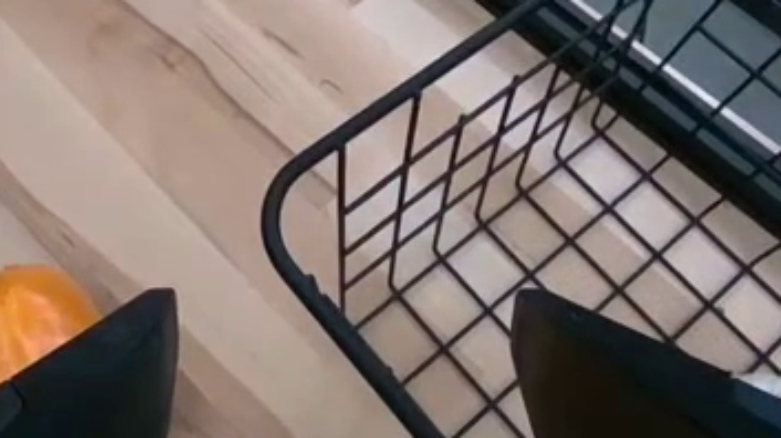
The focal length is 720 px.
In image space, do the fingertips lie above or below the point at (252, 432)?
Above.
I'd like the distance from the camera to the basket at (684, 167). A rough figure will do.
325 millimeters.
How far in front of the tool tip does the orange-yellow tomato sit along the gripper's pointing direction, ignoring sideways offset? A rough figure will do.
110 millimeters.
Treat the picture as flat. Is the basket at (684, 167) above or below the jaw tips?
Above.
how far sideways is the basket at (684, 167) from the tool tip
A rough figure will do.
166 millimeters to the right.
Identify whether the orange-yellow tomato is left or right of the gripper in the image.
Left.
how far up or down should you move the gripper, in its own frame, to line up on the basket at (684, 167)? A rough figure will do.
42 millimeters down.
